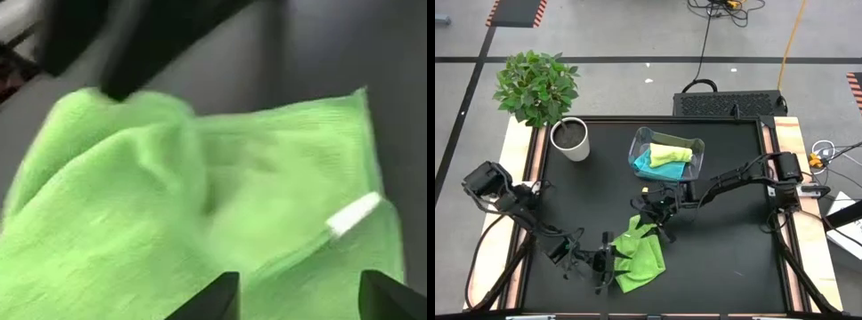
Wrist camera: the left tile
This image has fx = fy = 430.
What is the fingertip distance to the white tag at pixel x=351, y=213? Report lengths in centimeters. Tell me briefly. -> The white tag at pixel x=351, y=213 lies roughly 10.0 cm from the fingertips.
